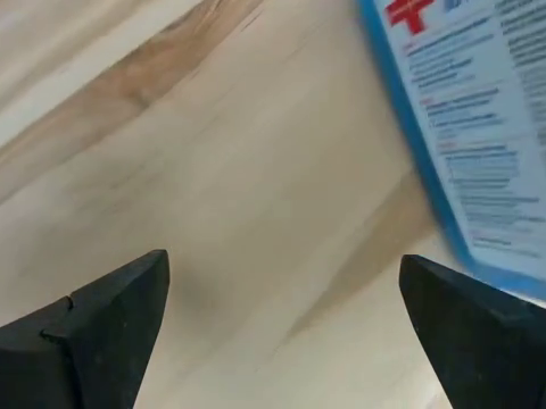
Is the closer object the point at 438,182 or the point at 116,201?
the point at 116,201

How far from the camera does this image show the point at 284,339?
0.442 feet

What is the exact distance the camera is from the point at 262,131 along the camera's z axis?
12.7 centimetres

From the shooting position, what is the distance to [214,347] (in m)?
0.125

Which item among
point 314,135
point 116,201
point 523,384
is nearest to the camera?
point 523,384

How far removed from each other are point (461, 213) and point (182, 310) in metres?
0.109

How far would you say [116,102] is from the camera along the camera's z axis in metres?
0.109

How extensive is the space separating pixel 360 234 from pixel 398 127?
0.045m

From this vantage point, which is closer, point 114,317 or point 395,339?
point 114,317

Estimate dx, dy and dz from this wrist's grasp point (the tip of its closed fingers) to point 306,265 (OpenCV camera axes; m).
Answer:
(0.007, 0.002, 0.027)

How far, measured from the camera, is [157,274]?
0.094 metres

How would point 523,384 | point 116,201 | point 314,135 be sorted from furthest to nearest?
point 314,135 → point 116,201 → point 523,384

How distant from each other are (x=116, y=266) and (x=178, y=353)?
0.036 metres

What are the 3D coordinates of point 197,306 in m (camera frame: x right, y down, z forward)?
(-0.025, 0.034, 0.122)

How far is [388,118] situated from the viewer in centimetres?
14.6

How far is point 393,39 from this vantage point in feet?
0.424

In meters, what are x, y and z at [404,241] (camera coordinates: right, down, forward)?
(0.053, 0.015, 0.153)

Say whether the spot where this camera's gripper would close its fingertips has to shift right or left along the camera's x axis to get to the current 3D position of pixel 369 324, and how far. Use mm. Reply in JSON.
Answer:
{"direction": "right", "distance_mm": 33}

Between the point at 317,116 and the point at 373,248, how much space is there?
0.056 meters

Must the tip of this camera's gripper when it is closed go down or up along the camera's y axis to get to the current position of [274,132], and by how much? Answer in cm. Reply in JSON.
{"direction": "up", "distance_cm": 4.5}

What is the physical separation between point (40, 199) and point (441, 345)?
0.114 m

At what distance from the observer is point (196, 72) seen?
118 mm

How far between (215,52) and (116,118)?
38 millimetres

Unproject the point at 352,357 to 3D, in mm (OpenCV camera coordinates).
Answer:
(31, 61, 146)

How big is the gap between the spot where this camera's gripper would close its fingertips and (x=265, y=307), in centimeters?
2.8

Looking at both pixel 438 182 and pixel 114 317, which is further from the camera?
pixel 438 182

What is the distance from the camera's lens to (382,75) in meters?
0.143
